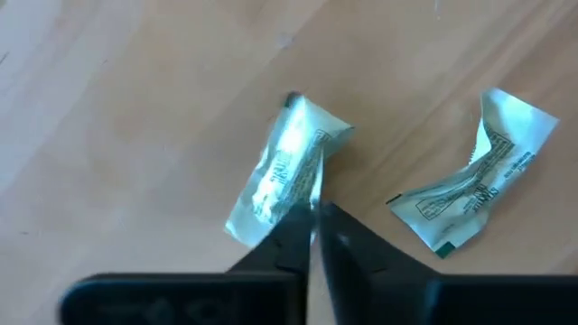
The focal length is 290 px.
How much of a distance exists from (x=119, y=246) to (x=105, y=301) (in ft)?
0.332

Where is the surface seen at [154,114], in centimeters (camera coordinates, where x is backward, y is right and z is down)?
(-11.3, -5.3, -2.0)

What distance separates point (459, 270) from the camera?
117mm

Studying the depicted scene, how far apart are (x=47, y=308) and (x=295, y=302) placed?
0.486ft

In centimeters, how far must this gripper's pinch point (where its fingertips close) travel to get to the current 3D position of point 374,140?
3.6

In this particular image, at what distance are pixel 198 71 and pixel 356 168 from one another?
7.0cm

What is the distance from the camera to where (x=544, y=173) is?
0.110 metres

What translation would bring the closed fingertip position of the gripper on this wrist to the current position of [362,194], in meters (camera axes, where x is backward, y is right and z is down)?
(-0.005, 0.018, -0.008)

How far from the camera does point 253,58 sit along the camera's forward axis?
10.8 centimetres

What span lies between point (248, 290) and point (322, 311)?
0.101 m

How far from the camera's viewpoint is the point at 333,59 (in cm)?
10.7

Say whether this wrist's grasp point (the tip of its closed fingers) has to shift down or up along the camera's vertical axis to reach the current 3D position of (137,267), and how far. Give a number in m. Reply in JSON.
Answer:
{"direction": "down", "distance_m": 0.024}

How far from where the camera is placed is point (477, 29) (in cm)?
10.4

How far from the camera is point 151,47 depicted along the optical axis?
0.359 feet

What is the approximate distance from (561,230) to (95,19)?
0.644 feet

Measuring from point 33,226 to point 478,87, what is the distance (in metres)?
0.186

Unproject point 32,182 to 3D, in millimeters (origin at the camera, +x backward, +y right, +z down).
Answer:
(-120, -107, 7)

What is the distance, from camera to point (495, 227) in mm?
114

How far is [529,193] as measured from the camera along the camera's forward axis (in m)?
0.111

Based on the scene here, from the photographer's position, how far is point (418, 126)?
4.31 inches

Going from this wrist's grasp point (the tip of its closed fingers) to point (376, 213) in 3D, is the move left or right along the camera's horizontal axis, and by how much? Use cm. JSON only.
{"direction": "right", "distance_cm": 2.3}

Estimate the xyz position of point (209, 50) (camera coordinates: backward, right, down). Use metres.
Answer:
(-0.109, -0.030, -0.043)
